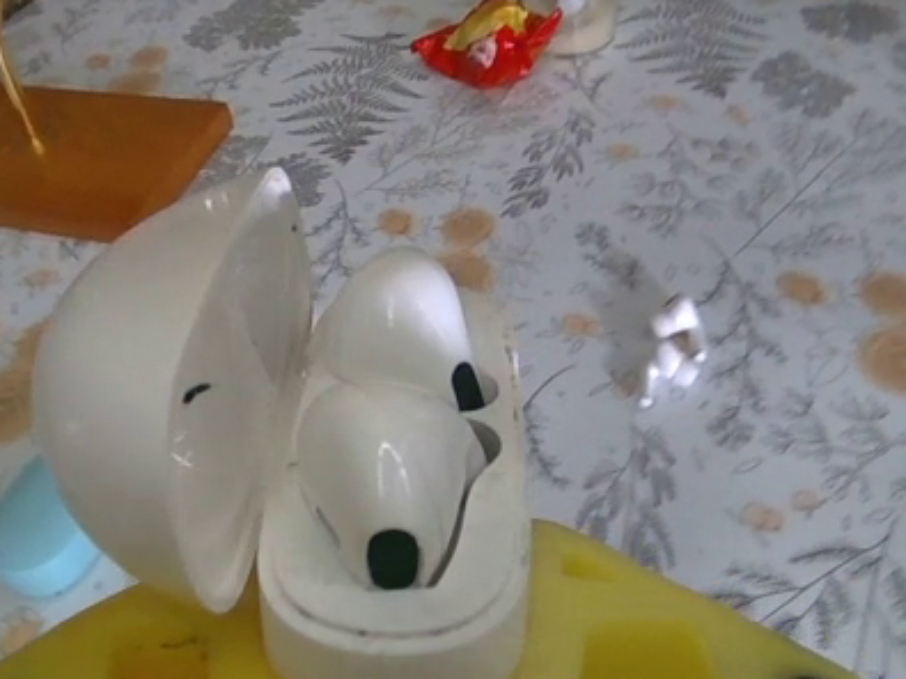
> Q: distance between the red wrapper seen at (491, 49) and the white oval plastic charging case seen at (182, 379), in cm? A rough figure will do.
approx. 51 centimetres
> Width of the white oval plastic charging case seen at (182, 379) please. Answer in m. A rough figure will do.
approx. 0.04 metres
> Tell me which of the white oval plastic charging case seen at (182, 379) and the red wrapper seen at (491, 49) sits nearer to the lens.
the white oval plastic charging case
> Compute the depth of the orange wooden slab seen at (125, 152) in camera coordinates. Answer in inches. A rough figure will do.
approx. 21 inches
